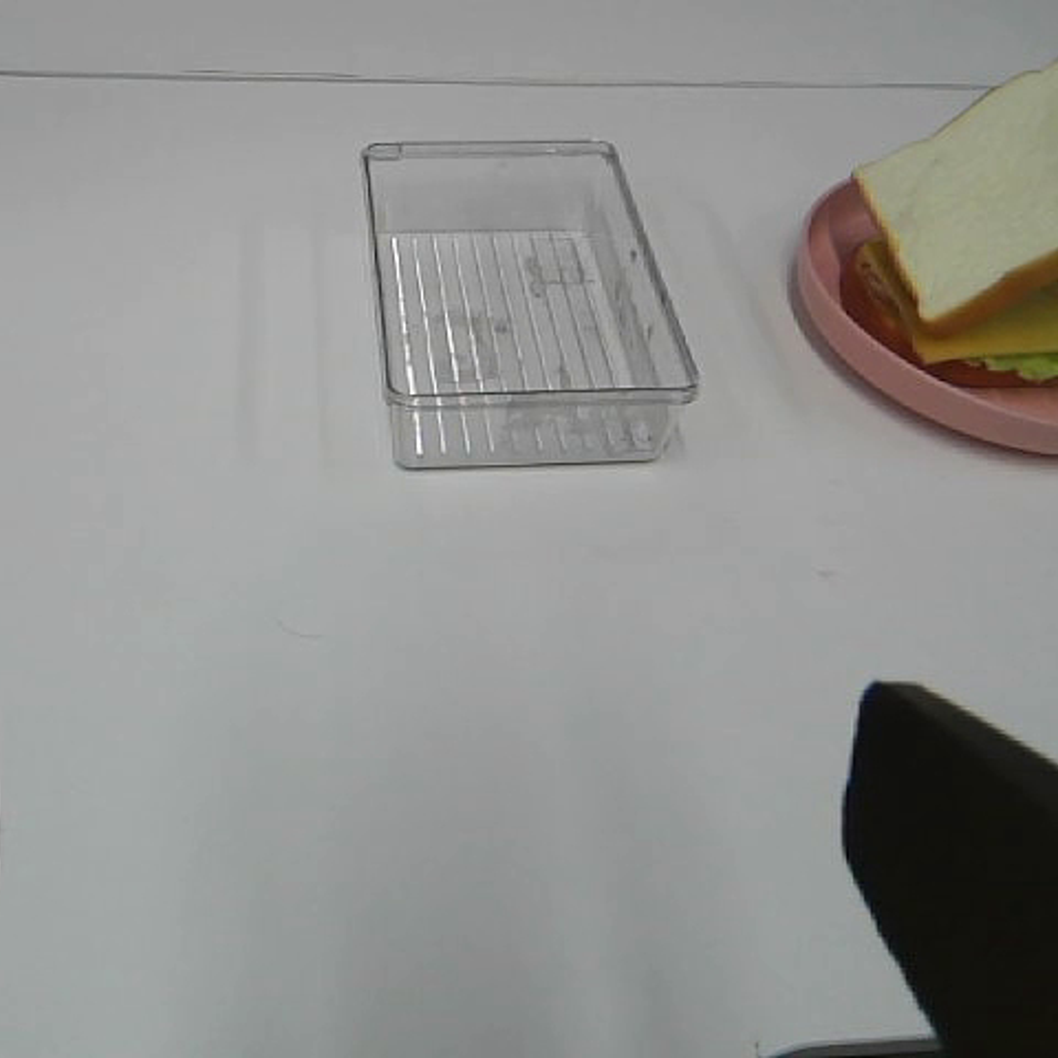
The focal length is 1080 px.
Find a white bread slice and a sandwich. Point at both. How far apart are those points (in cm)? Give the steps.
White bread slice: pixel (984, 210), depth: about 50.1 cm
Sandwich: pixel (988, 281), depth: about 48.9 cm
Difference across the image: about 3.5 cm
Depth difference = 50.1 - 48.9 = 1.2 cm
Straight-line distance = sqrt(difference across the image^2 + depth difference^2) = sqrt(3.5^2 + 1.2^2) = 3.7 cm
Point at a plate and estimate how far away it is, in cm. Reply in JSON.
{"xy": [1028, 419], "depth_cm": 48.3}
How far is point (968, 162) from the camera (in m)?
0.512
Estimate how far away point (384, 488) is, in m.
0.473
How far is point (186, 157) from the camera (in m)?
0.627
